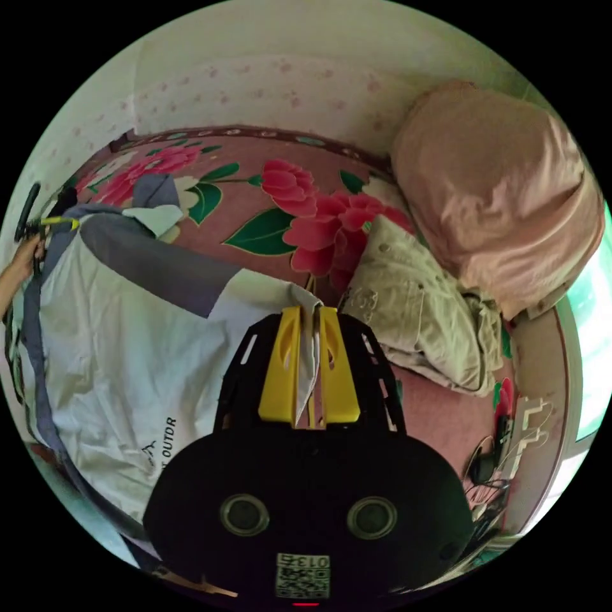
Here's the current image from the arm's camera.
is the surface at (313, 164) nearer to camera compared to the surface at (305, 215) No
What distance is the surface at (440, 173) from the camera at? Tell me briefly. 39.2 centimeters.
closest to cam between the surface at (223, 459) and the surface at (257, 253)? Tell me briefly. Should be the surface at (223, 459).
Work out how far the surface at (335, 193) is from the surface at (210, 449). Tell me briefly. They're about 62.1 centimeters apart.
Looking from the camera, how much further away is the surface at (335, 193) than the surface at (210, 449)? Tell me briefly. The surface at (335, 193) is farther by 45.0 centimeters.
